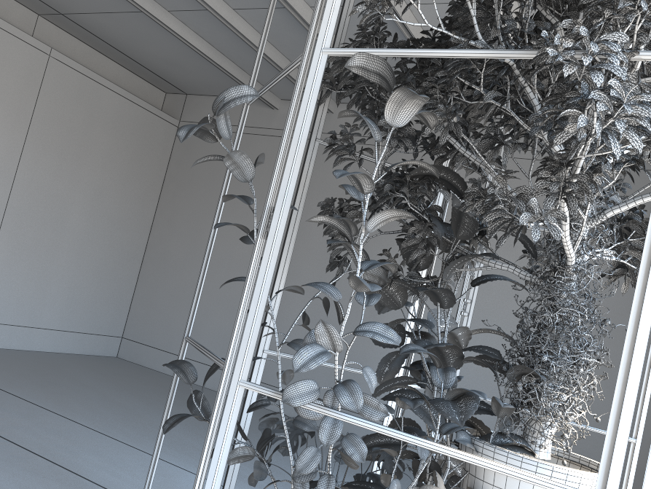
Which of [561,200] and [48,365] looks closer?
[561,200]

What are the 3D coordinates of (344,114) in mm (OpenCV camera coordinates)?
(54, -383, 1909)

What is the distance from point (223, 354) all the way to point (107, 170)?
313cm

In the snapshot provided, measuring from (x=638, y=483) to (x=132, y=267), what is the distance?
7366 millimetres

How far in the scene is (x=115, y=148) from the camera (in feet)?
30.6

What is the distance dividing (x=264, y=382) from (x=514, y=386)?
6635mm

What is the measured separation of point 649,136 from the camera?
1806 mm

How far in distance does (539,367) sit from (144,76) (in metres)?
8.98

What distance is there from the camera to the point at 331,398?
191 centimetres

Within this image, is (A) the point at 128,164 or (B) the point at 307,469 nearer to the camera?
(B) the point at 307,469

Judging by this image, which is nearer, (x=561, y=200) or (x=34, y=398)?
(x=561, y=200)

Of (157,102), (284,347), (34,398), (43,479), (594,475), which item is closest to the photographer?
(594,475)

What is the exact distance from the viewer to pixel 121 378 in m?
8.20

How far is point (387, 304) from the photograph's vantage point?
2.93 metres

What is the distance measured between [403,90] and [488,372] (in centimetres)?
622

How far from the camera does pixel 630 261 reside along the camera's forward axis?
2892 millimetres

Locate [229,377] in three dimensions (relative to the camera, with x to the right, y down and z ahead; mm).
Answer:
(-312, 434, 2089)

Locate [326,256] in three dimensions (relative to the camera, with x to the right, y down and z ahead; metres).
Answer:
(0.01, 0.17, 8.68)

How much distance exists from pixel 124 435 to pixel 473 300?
323cm

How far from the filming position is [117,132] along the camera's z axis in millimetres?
9331

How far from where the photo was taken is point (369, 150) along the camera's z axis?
2.80 metres

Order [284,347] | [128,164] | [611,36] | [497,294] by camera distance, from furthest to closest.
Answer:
[128,164], [284,347], [497,294], [611,36]

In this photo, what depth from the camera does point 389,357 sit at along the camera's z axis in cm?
294
